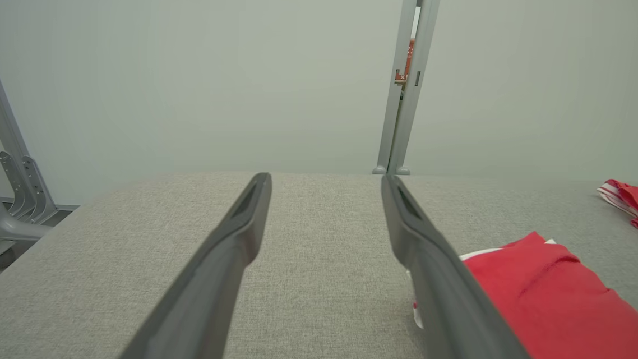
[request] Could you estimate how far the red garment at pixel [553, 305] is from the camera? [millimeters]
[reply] I'd estimate 194 millimeters.
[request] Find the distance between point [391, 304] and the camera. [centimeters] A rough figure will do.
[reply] 24 centimeters.
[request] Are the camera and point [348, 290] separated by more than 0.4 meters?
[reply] Nope.
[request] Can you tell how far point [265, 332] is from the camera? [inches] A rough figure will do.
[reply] 8 inches, roughly.
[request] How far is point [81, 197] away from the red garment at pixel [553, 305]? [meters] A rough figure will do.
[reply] approx 1.06 meters
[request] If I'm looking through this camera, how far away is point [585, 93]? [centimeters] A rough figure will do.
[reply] The camera is 69 centimeters from point [585, 93].
